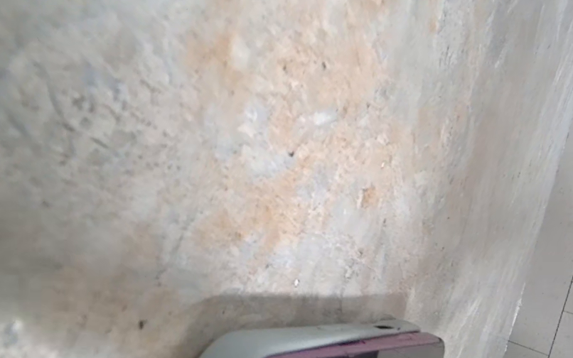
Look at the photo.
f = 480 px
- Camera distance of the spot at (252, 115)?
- 9.9cm
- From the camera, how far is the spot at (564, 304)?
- 64.3cm
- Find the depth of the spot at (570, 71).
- 48.1cm
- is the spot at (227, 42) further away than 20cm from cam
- No
